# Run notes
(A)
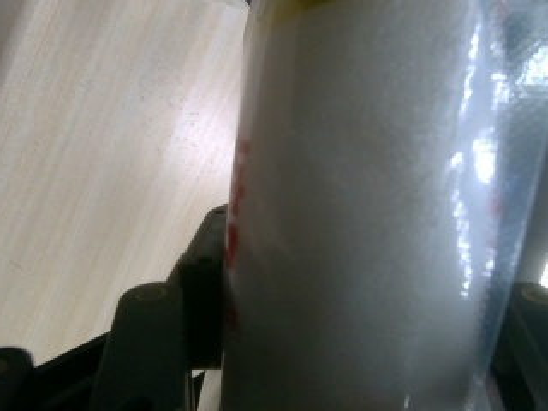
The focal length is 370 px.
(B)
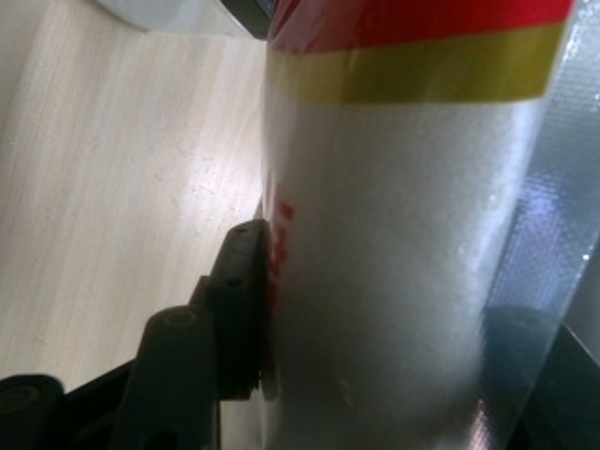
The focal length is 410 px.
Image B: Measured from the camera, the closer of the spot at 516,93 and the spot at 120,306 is the spot at 516,93.
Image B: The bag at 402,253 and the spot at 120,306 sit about 21 cm from each other.
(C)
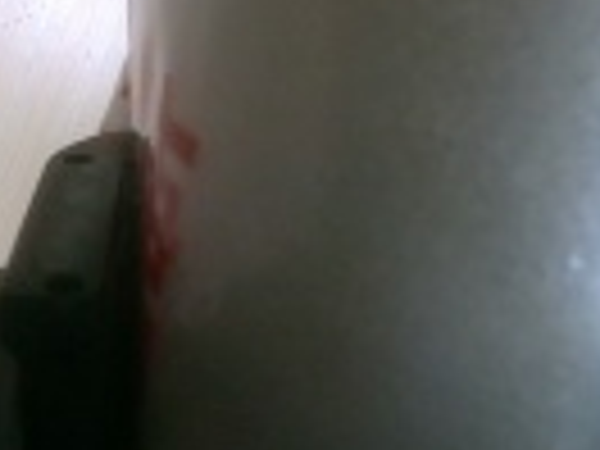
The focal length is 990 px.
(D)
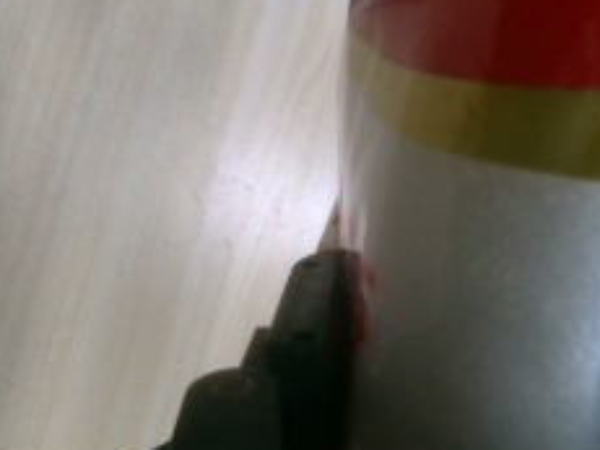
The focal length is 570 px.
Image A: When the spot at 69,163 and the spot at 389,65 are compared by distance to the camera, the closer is the spot at 389,65.
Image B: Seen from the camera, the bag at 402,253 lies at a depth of 6 cm.
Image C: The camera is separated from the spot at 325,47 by 6 cm.
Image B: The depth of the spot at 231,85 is 28 cm.
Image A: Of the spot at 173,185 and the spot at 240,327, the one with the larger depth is the spot at 173,185.
